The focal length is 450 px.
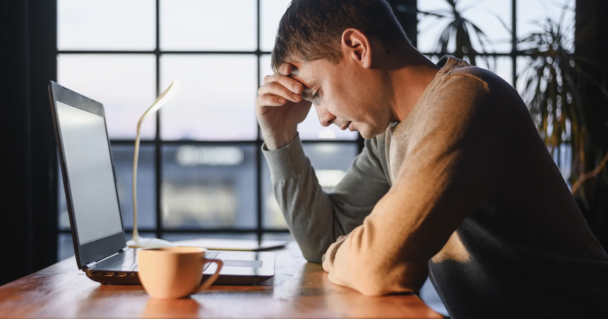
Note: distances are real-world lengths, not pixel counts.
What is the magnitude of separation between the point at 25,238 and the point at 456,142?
2029 mm

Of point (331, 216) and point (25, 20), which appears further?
point (25, 20)

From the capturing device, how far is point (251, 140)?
221 cm

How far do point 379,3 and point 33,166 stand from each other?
179cm

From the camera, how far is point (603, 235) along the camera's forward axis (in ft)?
6.97

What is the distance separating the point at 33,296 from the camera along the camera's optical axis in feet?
2.54

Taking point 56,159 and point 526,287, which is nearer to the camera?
point 526,287

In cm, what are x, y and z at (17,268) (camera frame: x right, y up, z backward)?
(-130, -50, -204)

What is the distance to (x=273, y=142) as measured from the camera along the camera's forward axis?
1.36 metres

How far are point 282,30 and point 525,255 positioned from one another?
0.77 metres

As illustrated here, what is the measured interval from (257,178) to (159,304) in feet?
5.03

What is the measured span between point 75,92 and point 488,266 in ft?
3.32

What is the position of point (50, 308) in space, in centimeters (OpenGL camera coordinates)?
(-39, -23, -68)

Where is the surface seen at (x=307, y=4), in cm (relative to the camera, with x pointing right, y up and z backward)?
(1, 38, -109)

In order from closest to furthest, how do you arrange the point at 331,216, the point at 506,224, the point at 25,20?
the point at 506,224, the point at 331,216, the point at 25,20

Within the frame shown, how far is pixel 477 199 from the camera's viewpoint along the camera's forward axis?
809 millimetres

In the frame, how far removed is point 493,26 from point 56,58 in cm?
213

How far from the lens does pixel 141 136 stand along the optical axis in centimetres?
218

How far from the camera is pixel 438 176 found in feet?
2.46

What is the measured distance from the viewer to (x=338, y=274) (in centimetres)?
83

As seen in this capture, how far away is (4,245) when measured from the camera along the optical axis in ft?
6.64

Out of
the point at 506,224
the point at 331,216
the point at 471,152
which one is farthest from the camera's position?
the point at 331,216

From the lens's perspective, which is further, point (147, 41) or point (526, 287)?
point (147, 41)
